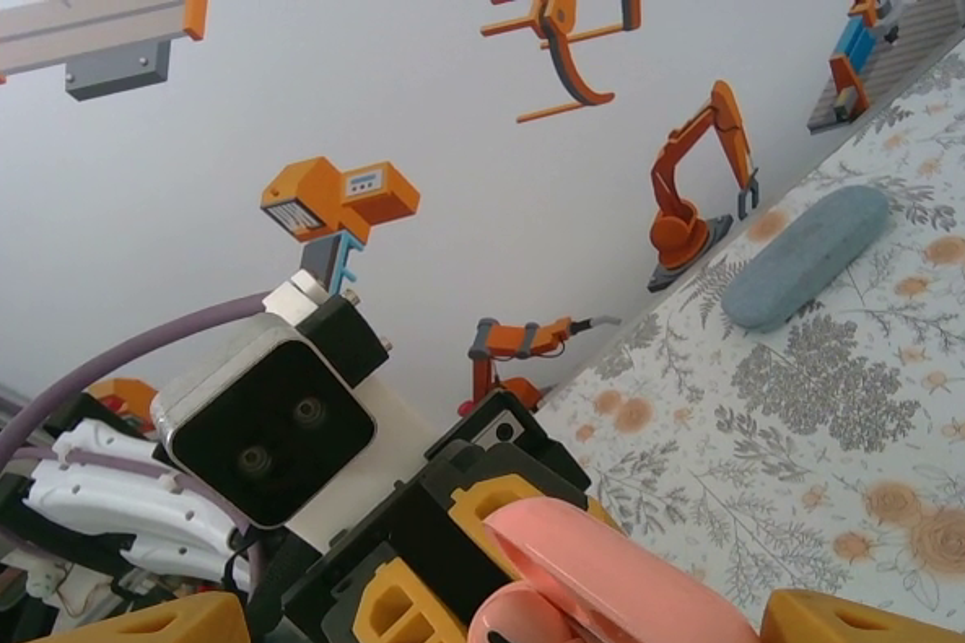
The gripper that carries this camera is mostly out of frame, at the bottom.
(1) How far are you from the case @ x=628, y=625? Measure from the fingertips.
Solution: 1.8 centimeters.
